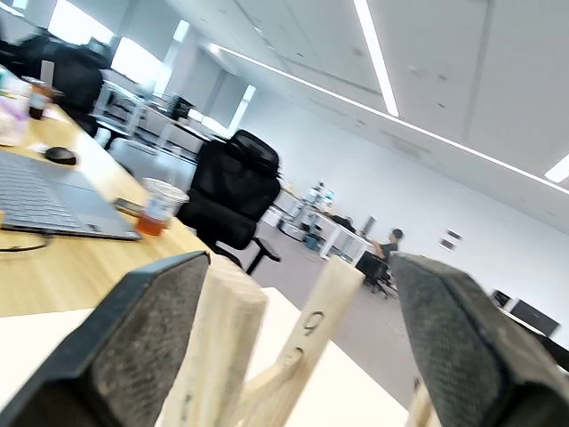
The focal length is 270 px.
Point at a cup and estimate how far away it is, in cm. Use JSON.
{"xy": [166, 199], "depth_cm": 64.1}
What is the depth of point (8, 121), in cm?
65.3
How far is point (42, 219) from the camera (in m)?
0.475
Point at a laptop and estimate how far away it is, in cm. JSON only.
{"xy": [50, 197], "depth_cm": 54.7}
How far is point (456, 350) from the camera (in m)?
0.060
